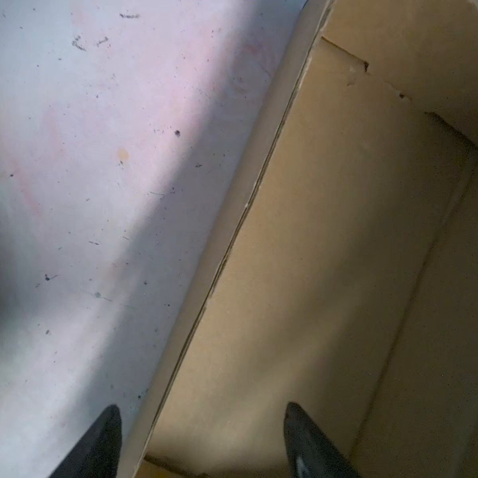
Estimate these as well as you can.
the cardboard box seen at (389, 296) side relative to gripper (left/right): Right
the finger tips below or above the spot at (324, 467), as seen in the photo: Above
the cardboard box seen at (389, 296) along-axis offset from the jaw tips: 0.098 metres
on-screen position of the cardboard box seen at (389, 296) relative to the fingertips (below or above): Above
